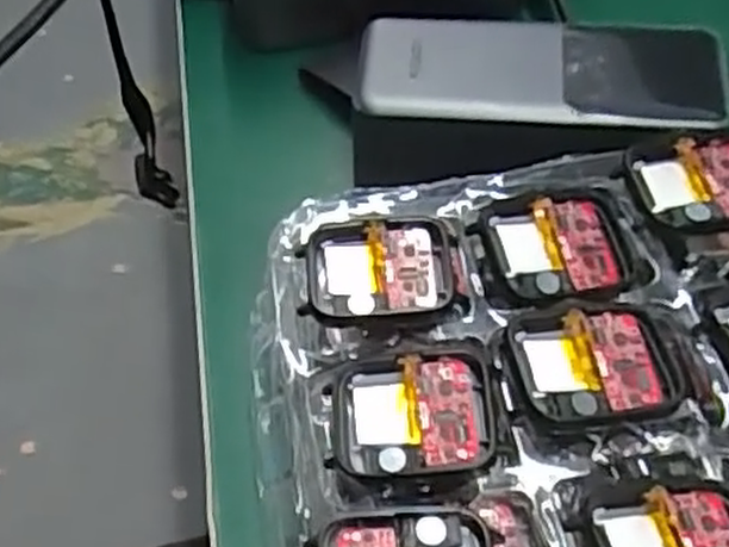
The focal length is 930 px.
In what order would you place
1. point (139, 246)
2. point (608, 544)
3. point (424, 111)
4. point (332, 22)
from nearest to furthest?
point (608, 544), point (424, 111), point (332, 22), point (139, 246)

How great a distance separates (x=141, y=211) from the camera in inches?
48.48

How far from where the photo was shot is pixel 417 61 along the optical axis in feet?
1.146

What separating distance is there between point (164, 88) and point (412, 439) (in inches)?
47.05

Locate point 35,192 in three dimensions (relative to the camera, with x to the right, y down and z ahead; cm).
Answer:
(-46.0, -11.2, 127.0)

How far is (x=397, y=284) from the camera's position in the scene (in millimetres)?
279

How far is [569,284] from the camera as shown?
28.1 centimetres

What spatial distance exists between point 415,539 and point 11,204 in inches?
45.58

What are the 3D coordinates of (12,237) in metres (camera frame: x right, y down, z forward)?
(-0.474, -0.048, 1.217)

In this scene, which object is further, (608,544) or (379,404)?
(379,404)

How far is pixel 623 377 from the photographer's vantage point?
0.257m

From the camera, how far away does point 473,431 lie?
0.249 meters

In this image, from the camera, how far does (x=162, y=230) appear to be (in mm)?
1199

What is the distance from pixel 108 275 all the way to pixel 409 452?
1014 millimetres

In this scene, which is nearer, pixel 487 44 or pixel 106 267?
pixel 487 44

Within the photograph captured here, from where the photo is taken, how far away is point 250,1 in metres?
0.412

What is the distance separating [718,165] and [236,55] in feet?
0.712

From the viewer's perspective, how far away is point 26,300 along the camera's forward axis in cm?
120.6

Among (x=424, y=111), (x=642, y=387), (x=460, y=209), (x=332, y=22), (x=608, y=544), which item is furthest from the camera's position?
(x=332, y=22)

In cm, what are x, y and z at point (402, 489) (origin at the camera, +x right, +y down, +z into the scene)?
(0.9, 5.7, 24.2)

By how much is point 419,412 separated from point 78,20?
46.60 inches

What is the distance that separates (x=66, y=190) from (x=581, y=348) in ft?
3.677

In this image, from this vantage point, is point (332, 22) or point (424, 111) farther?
point (332, 22)
